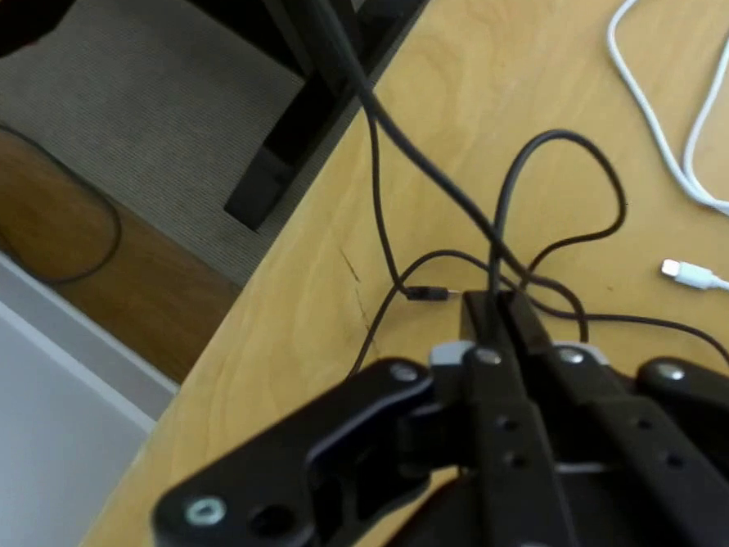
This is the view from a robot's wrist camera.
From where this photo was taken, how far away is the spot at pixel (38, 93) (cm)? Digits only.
121.8
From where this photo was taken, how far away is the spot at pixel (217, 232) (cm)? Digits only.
113.5
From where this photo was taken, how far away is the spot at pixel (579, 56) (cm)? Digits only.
32.5
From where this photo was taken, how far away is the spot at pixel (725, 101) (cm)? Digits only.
31.1
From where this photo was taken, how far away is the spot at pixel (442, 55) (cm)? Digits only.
33.6
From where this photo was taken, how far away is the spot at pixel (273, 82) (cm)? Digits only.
113.6
